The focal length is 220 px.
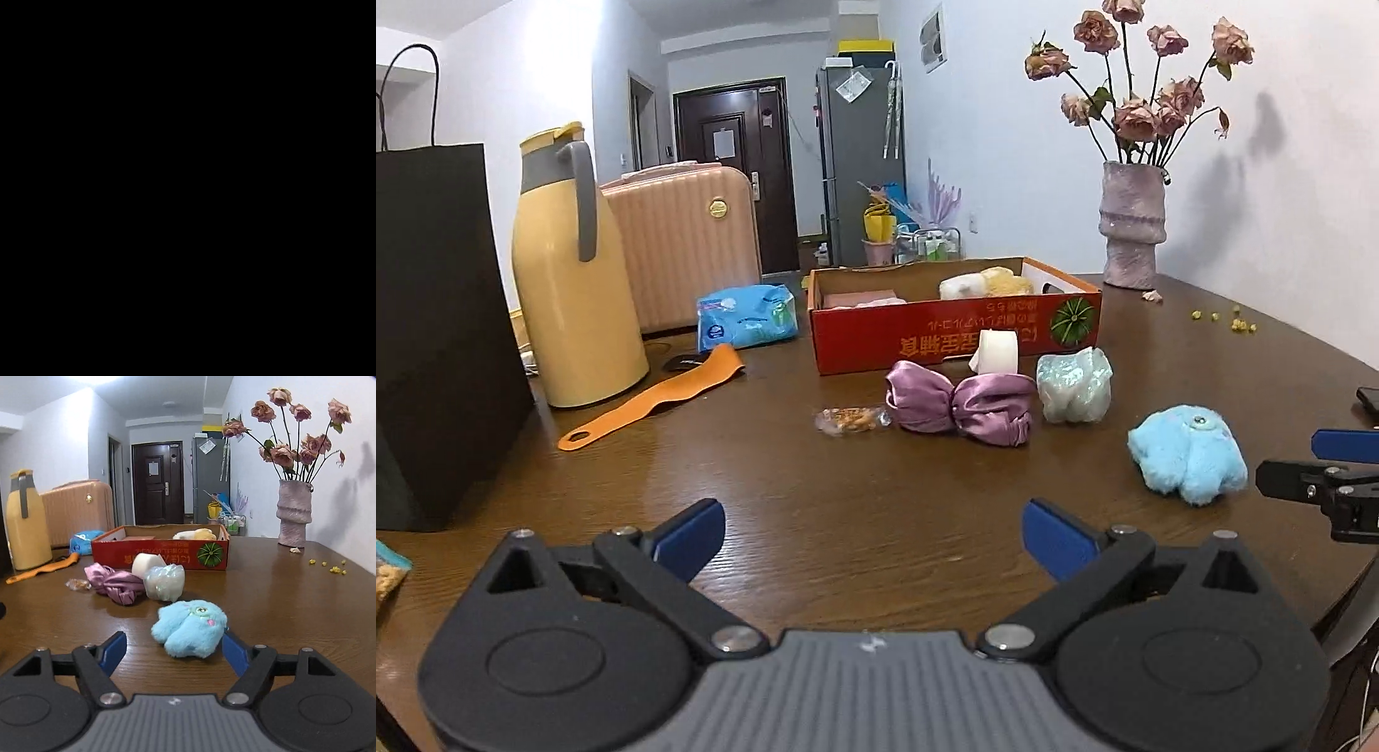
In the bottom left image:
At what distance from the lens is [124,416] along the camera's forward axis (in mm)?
3618

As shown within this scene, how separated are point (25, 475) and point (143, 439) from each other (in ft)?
15.38

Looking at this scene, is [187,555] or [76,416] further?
[76,416]

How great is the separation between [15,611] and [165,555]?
343mm

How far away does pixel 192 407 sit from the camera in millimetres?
3437

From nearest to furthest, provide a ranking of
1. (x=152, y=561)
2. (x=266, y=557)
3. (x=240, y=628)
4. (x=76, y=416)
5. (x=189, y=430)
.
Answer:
(x=240, y=628), (x=152, y=561), (x=266, y=557), (x=76, y=416), (x=189, y=430)

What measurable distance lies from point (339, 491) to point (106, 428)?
3.67 m

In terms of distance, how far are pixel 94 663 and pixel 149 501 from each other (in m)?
5.04

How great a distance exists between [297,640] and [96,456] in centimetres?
343.0

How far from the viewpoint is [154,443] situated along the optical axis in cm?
436.2

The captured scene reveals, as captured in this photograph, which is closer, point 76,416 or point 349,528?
point 349,528

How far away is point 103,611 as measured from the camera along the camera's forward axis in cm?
32.2

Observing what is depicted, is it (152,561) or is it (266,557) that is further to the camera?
(266,557)

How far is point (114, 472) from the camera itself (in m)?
3.71

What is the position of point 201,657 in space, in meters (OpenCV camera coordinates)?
(0.016, 0.105, 0.228)

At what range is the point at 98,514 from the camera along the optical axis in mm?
693

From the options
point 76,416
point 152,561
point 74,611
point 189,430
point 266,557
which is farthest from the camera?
point 189,430

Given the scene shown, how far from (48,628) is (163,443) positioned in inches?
197.65

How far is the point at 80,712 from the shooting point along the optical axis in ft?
0.14

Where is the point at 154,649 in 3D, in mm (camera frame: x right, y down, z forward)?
(-39, 102, 241)

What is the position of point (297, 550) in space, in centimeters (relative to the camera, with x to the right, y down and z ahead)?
(35.5, -5.1, 63.3)

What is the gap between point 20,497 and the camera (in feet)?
1.43

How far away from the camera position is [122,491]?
4.09 metres
